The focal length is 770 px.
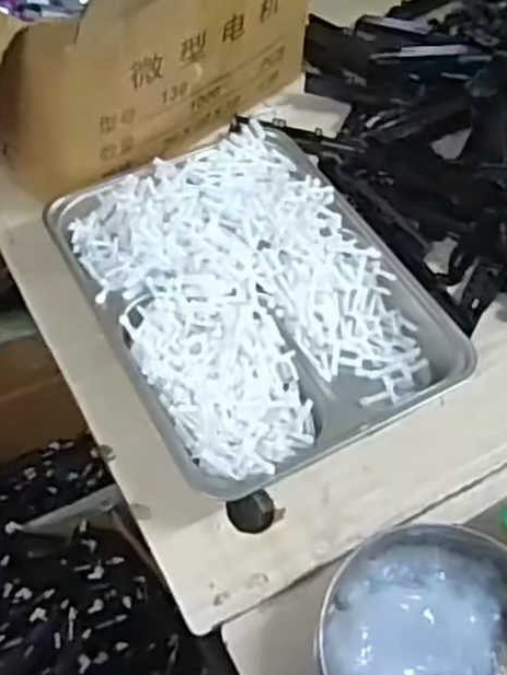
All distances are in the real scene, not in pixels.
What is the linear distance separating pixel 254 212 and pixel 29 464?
0.694 metres

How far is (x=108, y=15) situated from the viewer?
0.473 m

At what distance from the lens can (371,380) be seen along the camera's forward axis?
0.559 m

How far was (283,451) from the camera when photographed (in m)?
0.491

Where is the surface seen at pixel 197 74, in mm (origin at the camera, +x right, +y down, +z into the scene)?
(-45, -209, 604)

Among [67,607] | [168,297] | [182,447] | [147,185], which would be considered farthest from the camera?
[67,607]

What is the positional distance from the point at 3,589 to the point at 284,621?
1.307ft

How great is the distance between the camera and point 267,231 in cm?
57.4

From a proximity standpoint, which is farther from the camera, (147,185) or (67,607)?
(67,607)

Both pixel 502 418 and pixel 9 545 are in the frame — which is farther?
pixel 9 545

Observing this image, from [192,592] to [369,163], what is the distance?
1.304 ft

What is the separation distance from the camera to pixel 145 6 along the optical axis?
50.3 cm

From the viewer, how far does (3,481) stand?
110.7cm

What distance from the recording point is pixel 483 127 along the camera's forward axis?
0.657m

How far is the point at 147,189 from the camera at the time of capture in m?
0.588

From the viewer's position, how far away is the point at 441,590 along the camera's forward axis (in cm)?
46.1

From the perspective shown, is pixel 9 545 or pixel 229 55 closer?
pixel 229 55

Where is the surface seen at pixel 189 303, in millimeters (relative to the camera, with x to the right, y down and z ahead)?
(-45, -24, 539)

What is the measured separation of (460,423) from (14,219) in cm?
38.9

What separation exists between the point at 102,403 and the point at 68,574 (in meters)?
0.298

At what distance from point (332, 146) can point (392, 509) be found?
0.339m

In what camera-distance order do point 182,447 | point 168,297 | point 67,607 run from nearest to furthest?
point 182,447, point 168,297, point 67,607

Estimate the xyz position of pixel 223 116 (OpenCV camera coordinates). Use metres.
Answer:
(-0.027, -0.198, 0.683)
